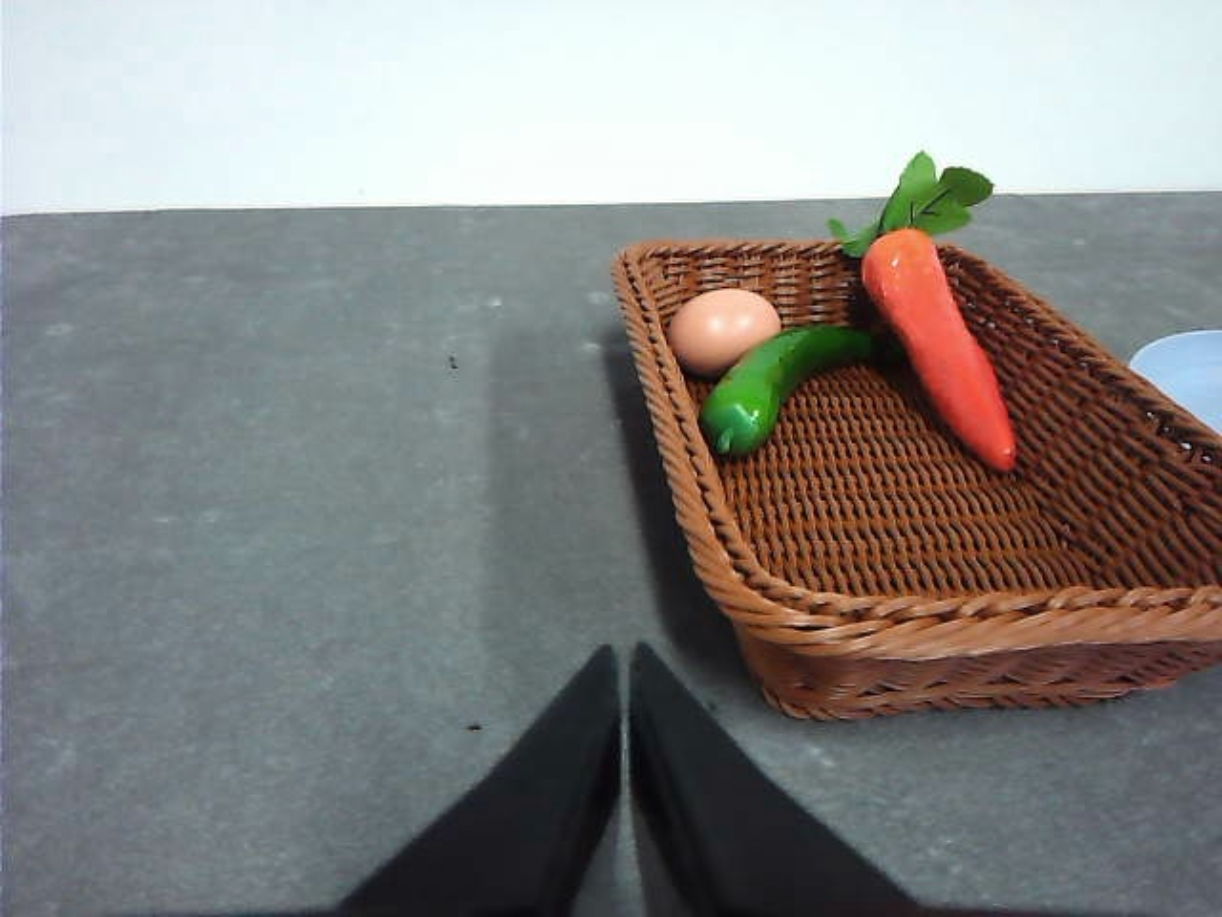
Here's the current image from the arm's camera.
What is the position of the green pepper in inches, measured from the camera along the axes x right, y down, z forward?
(1.9, -0.8, 14.0)

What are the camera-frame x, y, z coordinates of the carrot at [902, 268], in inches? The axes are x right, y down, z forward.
(5.3, -3.7, 16.7)

